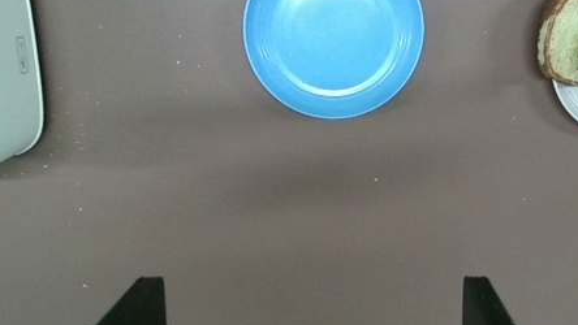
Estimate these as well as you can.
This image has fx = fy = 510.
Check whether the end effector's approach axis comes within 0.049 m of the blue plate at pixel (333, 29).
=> No
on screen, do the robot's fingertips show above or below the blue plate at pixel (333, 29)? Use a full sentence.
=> The robot's fingertips appear below the blue plate at pixel (333, 29) in the photo.
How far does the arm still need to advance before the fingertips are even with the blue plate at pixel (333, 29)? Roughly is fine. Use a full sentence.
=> Projected onto the approach axis, the distance from the fingertips to the blue plate at pixel (333, 29) comes to 16 in.
